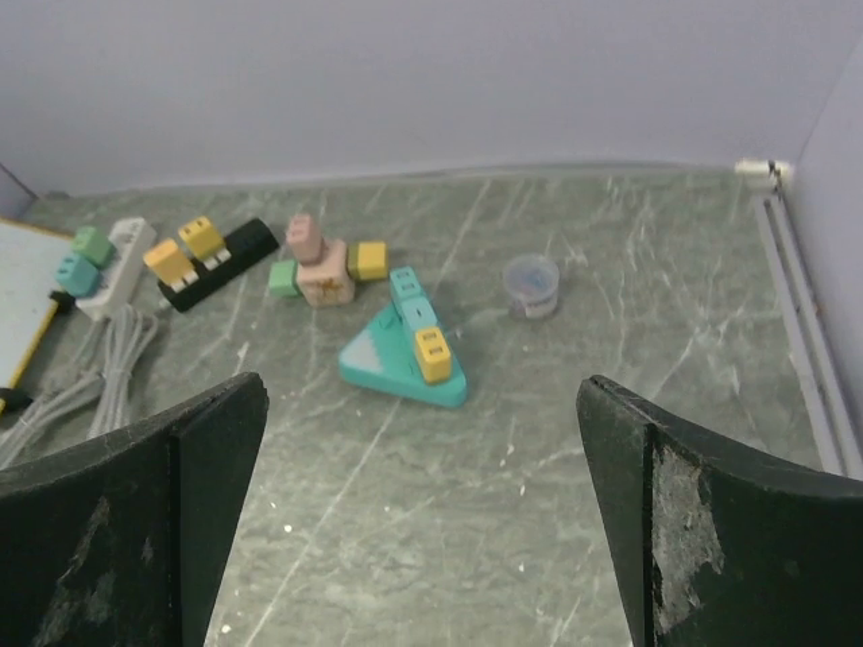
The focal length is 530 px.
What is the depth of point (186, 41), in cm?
64.0
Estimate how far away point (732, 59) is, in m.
0.574
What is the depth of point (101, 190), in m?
0.887
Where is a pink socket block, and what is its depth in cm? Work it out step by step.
Location: (325, 283)
Endpoints: (297, 279), (346, 270)
Size in the image = √((346 − 297)² + (279 − 270)²) = 50 px
Real size ≈ 5.7 cm
Depth = focal length × real size ÷ size in the image = 530 × 5.7 ÷ 50 = 60.4 cm
